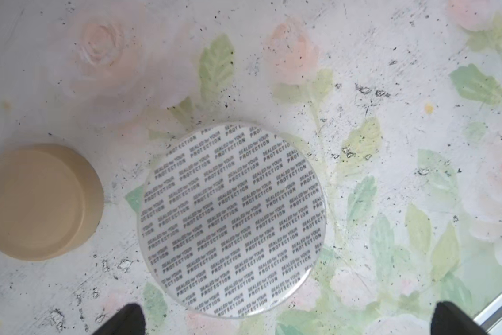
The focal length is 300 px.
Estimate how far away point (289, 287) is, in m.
0.136
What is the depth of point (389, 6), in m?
0.249
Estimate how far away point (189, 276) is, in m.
0.133
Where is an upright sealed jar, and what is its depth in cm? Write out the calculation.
Position in the image: (231, 218)
Edge pixels: (231, 122), (231, 318)
Size in pixels = 318 - 122 = 196 px
Physical size: about 8.3 cm
Distance from the camera = focal length * physical size / size in pixels = 300 * 8.3 / 196 = 12.7 cm
